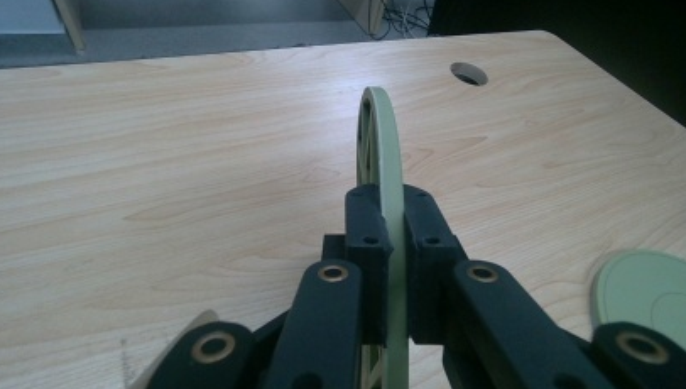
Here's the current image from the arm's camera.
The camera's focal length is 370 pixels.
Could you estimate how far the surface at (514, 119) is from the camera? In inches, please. Roughly 15.9 in from the viewpoint.
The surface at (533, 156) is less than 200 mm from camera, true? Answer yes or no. no
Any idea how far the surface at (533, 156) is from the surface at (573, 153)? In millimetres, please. Somewhere around 57 mm.
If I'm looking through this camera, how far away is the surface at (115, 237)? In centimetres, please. It's 23.4 cm away.
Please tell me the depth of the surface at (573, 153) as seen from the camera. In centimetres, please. 38.6 cm from the camera.
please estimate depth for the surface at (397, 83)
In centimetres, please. Looks like 40.6 cm.
